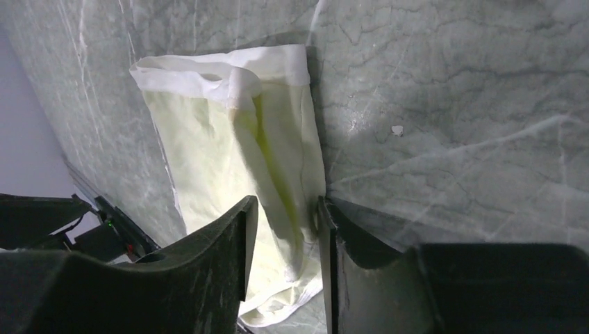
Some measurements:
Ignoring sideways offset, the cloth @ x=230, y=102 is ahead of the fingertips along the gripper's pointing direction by 0.016m.
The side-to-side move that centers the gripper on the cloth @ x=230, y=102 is 0.022m to the left.
